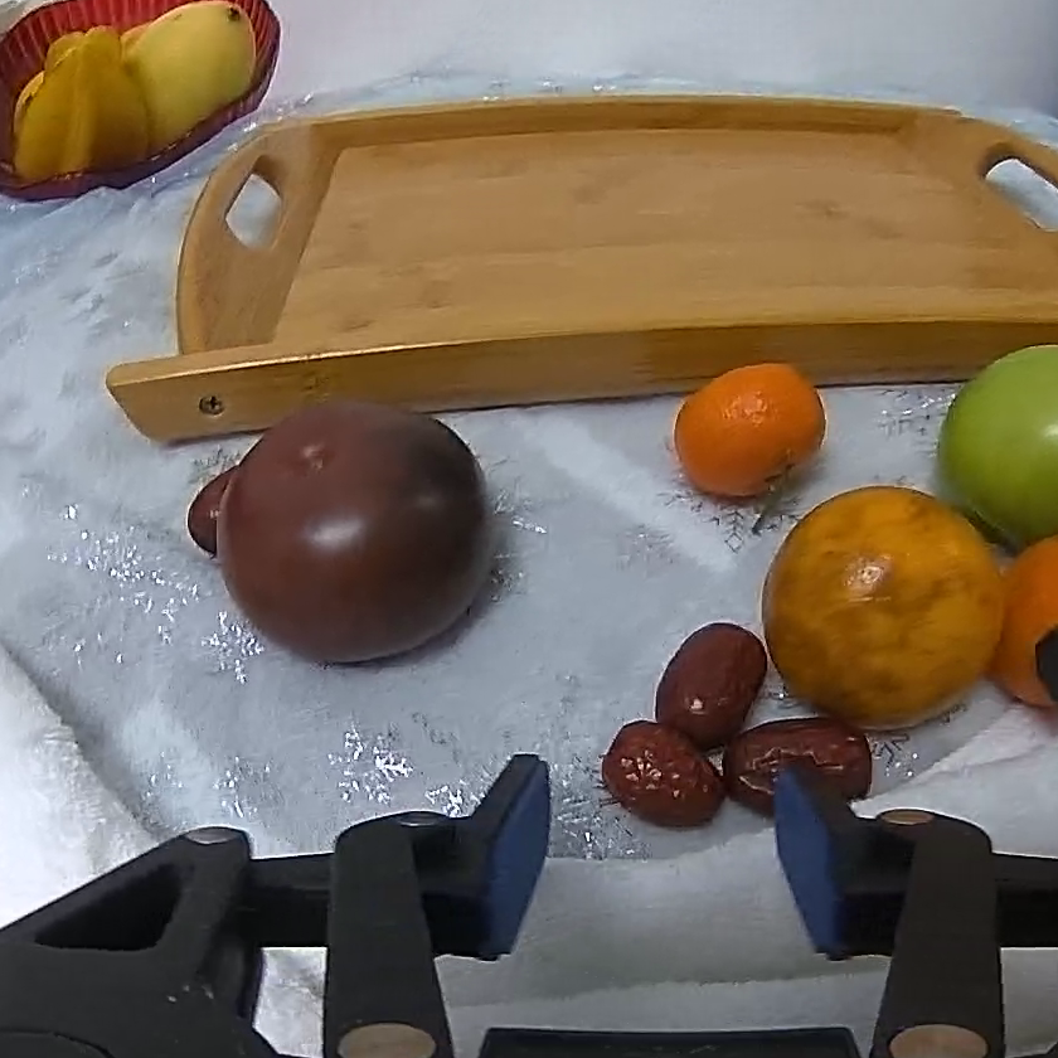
<question>If the arm carries something sideways from the green apple to the big orange at (886,587), which direction does it move across the picture, right or left?</question>
<answer>left</answer>
<question>To set a cup down as far from the green apple as possible, which side of the image should it go on, left or right?</question>
<answer>left</answer>
